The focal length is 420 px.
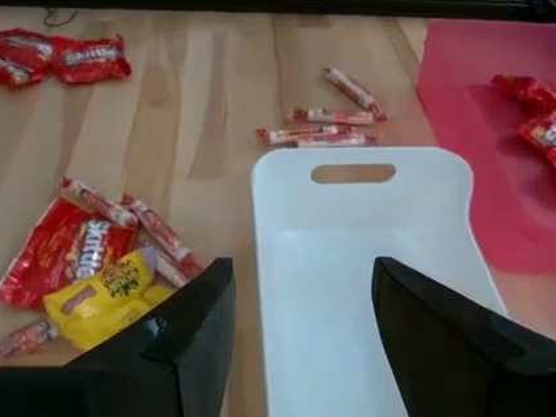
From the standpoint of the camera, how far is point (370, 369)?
25.8 centimetres

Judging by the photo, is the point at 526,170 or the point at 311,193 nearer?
the point at 311,193

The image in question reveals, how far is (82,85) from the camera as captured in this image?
420 millimetres

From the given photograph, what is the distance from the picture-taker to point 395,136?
40.2cm

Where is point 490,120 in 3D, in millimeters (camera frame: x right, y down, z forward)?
(215, -89, 428)

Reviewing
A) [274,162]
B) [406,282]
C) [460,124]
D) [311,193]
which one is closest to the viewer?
[406,282]

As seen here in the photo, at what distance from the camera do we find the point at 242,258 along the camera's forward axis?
0.306m

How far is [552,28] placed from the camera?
439 millimetres

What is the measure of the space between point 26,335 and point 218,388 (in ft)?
0.719

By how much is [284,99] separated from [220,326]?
1.207 ft

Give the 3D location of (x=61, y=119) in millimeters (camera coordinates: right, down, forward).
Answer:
(-199, -82, 385)

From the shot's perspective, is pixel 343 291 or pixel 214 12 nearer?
pixel 343 291

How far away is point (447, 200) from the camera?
0.927ft

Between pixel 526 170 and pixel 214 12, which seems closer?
pixel 526 170

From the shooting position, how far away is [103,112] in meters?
0.395

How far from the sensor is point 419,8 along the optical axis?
1.805 ft

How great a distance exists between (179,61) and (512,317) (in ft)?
1.287

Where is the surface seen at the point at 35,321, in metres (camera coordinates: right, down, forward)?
(-0.150, 0.070, 0.258)

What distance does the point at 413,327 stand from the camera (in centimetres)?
8.4

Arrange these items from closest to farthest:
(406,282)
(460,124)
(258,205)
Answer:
(406,282) < (258,205) < (460,124)

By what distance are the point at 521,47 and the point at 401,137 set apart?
184 mm

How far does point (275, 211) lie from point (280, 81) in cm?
20.2

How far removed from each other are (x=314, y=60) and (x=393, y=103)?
0.106 metres
